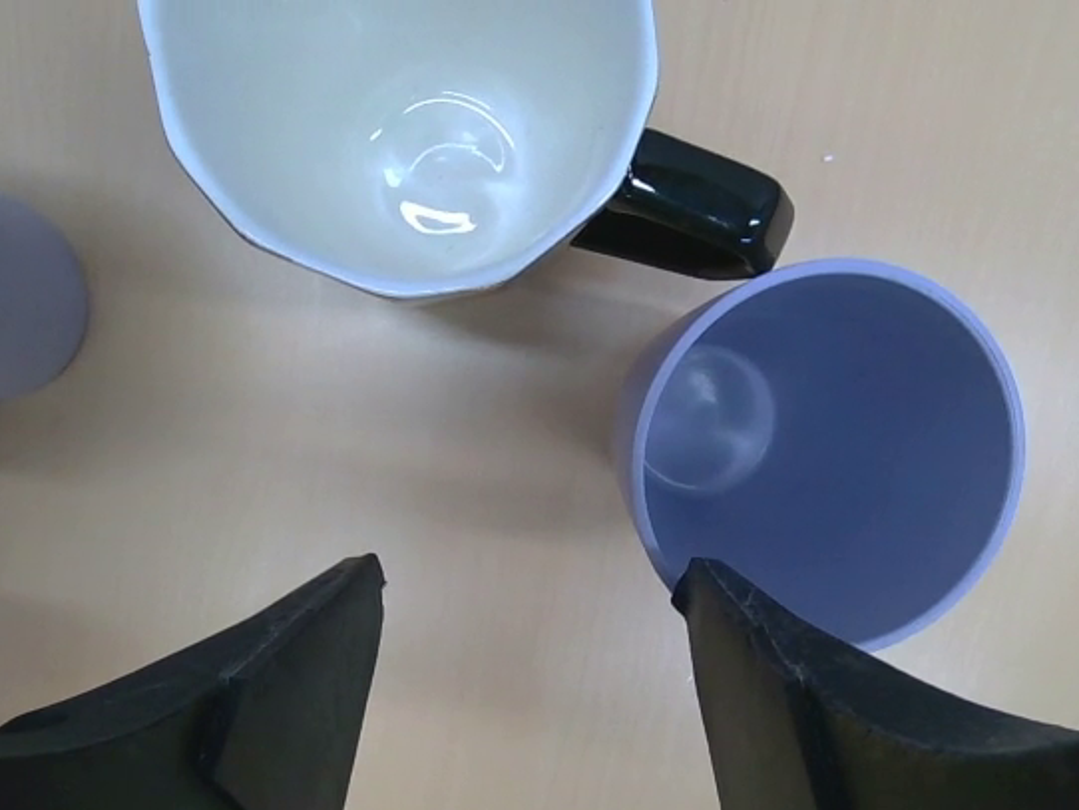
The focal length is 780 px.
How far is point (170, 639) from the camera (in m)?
0.247
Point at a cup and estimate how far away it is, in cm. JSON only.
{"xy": [409, 148], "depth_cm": 22.6}
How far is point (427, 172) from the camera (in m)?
0.228
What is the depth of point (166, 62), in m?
0.118
